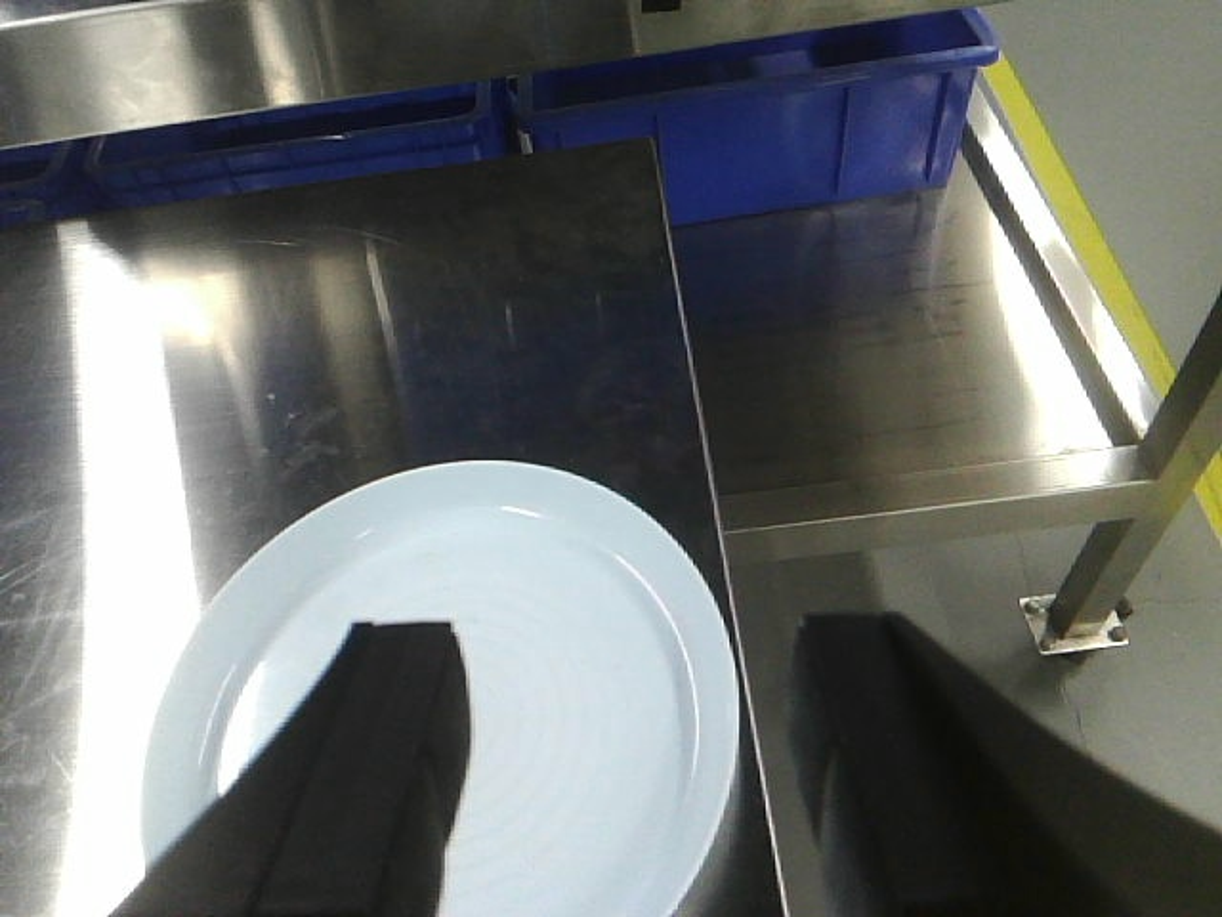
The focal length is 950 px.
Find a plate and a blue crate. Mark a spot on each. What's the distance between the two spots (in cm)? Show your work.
Plate: at (583, 616), depth ≈ 32.1 cm
Blue crate: at (447, 125), depth ≈ 87.6 cm
Difference in the image plane ≈ 37.0 cm
Depth difference = 87.6 - 32.1 = 55.5 cm
Distance = sqrt(difference in the image plane^2 + depth difference^2) = sqrt(37.0^2 + 55.5^2) = 66.7 cm
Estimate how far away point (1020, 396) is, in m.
0.89
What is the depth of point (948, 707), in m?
0.09
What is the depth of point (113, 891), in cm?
29.0
